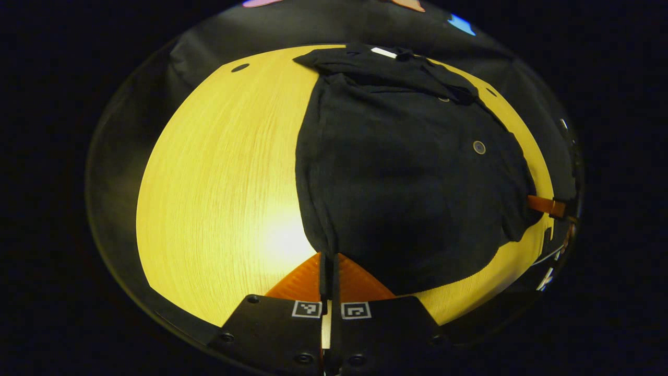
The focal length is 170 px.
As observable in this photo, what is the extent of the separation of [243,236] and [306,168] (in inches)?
3.82

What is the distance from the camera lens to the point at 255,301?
0.06 metres

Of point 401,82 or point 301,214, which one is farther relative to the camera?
point 401,82

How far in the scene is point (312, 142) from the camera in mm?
163

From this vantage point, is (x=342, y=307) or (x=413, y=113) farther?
(x=413, y=113)

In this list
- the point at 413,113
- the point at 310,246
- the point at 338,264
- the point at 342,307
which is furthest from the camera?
the point at 413,113

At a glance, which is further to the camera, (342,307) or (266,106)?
(266,106)

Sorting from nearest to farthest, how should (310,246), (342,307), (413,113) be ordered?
(342,307)
(310,246)
(413,113)

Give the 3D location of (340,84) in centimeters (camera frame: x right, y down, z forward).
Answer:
(0.8, -16.0, 18.0)

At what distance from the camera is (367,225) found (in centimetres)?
13.7

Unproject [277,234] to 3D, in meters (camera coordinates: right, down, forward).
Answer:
(-0.051, 0.046, 0.140)

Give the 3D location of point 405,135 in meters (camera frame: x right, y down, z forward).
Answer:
(0.080, -0.069, 0.163)

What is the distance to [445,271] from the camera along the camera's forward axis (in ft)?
0.40

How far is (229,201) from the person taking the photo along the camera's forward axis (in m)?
0.14

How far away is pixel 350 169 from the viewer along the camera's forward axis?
0.502 feet

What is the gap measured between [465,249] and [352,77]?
0.29 metres

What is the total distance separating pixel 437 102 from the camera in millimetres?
182

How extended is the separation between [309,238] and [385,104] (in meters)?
0.19

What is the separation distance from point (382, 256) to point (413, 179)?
3.44 inches

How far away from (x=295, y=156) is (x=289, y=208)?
6.1 centimetres

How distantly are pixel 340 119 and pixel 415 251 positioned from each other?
0.17 metres

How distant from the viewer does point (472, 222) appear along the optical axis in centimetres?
13.4

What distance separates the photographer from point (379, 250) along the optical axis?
0.13 meters
